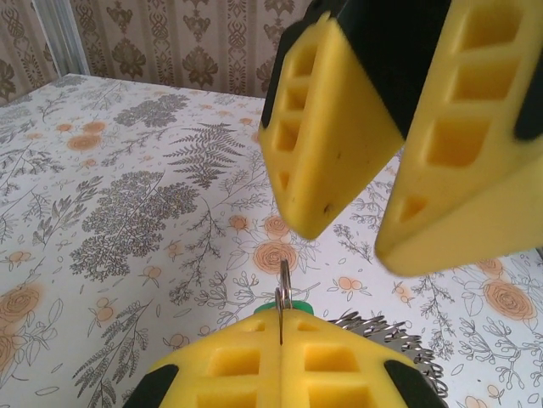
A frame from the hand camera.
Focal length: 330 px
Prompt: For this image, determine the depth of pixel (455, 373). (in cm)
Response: 22.8

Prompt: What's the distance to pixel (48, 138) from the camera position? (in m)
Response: 0.429

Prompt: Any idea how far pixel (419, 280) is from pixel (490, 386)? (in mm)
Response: 89

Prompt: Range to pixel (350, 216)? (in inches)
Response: 13.8

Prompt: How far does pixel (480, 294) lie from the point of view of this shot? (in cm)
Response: 28.2

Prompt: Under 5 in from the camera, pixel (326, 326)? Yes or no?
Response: yes

